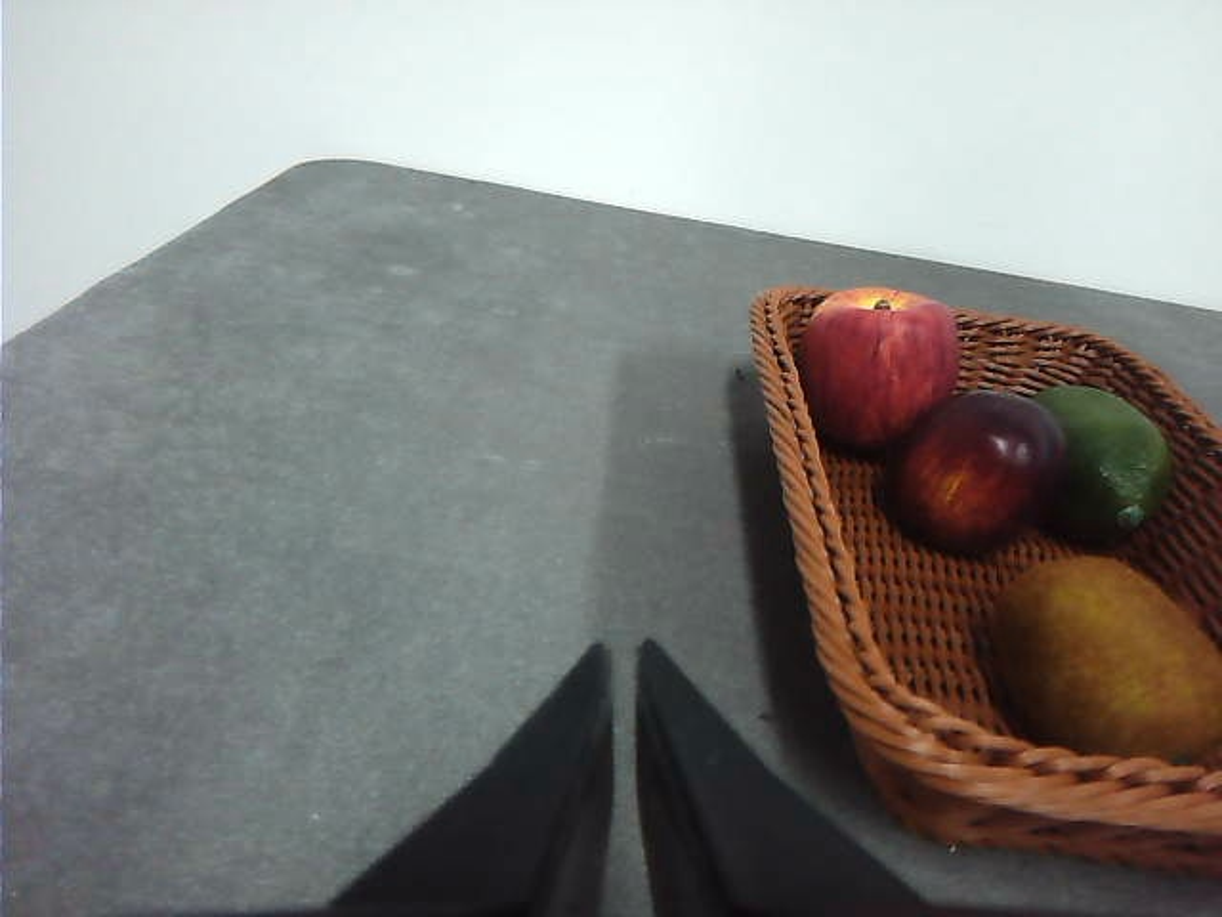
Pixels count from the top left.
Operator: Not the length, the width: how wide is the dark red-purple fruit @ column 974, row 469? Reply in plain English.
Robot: Measured across, the dark red-purple fruit @ column 974, row 469 comes to 6.9 cm.
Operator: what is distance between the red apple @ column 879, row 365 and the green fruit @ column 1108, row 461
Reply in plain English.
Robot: The direct distance between the red apple and the green fruit @ column 1108, row 461 works out to 9.5 cm.
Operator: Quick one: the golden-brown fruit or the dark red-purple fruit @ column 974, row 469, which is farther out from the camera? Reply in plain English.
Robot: Of the dark red-purple fruit @ column 974, row 469 and the golden-brown fruit, the one farther from the camera is the dark red-purple fruit.
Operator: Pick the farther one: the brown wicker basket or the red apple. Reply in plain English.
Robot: Seen from the camera, of the brown wicker basket and the red apple the further one is the red apple.
